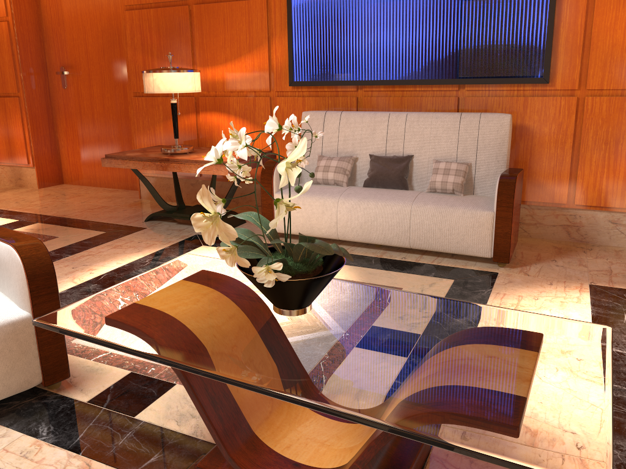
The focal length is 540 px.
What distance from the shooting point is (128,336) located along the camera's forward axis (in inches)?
60.2

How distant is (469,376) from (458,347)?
0.15 m

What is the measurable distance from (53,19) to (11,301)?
4931mm

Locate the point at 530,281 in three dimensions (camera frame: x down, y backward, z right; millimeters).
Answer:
(406, -3216, 1294)

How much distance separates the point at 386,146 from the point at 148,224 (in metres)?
2.13

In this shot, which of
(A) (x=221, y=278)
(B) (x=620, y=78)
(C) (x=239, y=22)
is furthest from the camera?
(C) (x=239, y=22)

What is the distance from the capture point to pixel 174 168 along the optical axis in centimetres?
419

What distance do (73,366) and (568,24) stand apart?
3.58 m

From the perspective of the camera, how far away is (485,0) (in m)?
3.75

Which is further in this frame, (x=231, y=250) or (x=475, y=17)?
(x=475, y=17)

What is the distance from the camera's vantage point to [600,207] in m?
3.80

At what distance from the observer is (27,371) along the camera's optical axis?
2.05 metres

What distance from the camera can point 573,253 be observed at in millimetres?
3705

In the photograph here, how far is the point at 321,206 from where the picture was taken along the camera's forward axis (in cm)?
388

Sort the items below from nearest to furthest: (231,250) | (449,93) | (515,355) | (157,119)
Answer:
(231,250)
(515,355)
(449,93)
(157,119)

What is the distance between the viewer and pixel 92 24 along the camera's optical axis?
229 inches

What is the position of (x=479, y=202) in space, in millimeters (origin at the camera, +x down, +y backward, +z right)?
(-68, -3539, 1088)

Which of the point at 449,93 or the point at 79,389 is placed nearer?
the point at 79,389

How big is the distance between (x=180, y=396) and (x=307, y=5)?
326cm

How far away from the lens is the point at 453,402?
1.20 m

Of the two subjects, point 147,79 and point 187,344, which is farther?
point 147,79

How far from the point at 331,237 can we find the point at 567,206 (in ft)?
5.62

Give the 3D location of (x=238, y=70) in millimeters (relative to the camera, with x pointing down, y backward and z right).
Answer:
(-1250, -4752, -652)
